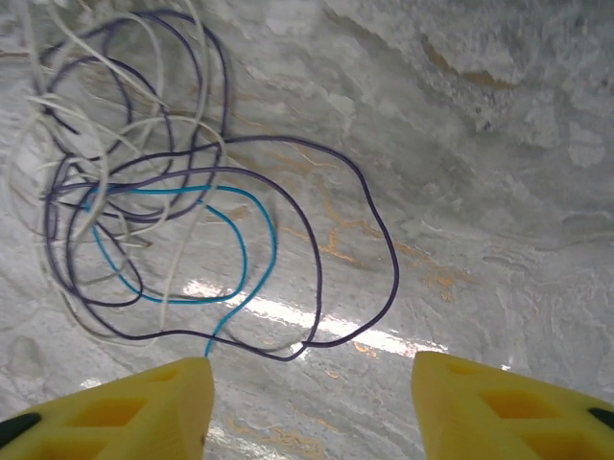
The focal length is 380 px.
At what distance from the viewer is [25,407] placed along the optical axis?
0.25 meters

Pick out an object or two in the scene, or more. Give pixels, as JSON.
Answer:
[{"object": "blue strand", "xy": [241, 239]}]

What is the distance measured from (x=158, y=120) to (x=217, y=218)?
5.6 centimetres

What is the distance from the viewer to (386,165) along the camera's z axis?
15.6cm

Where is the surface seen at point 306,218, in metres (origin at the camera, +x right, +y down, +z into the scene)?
(-0.001, -0.005, 0.170)

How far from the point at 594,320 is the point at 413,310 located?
0.07 metres

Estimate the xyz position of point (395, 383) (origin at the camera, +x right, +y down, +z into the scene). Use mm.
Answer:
(40, 70, 171)

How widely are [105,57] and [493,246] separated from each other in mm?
202

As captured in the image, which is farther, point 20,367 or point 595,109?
point 20,367

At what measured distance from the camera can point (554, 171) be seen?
138mm

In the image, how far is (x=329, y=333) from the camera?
0.18 metres

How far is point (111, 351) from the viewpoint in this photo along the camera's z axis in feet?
0.72

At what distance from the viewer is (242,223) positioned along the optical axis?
0.18 m

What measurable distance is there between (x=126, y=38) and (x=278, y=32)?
0.261ft

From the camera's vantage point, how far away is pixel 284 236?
0.17 meters

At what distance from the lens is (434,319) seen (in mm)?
161

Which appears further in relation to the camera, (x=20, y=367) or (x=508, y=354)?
(x=20, y=367)

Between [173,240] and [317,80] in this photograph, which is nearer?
[317,80]
